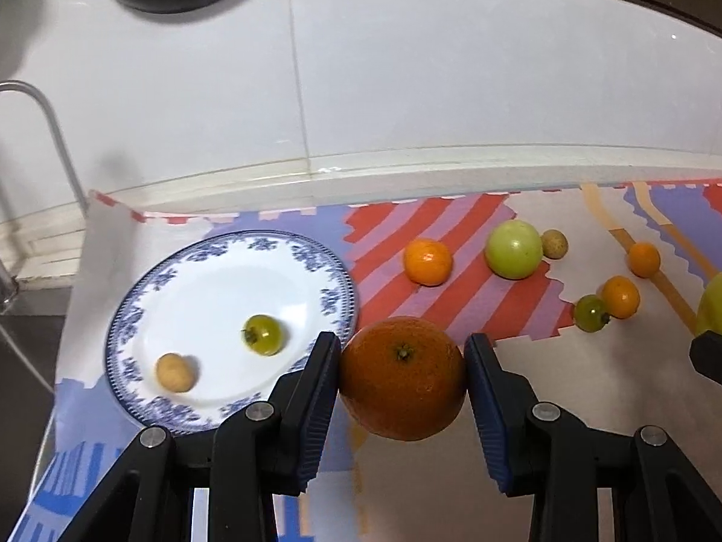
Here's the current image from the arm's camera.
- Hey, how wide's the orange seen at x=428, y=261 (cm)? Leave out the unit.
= 3.9
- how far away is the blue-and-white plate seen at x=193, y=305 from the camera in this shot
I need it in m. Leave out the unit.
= 0.282
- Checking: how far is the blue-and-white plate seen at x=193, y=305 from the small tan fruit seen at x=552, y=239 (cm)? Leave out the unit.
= 32.3
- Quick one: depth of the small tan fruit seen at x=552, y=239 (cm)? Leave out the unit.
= 31.8
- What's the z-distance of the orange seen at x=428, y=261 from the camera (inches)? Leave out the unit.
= 11.2
